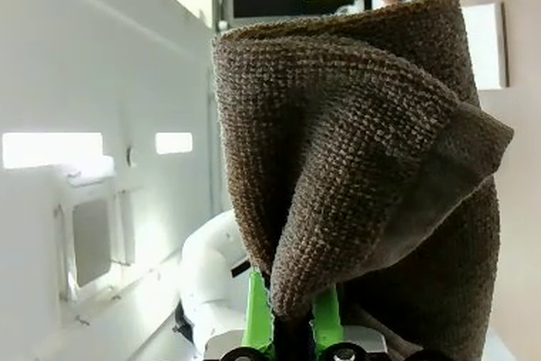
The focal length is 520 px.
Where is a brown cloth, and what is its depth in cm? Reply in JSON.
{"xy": [360, 140], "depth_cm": 11.2}
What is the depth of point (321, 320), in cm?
11.5
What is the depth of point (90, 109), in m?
3.213
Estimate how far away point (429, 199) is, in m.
0.118
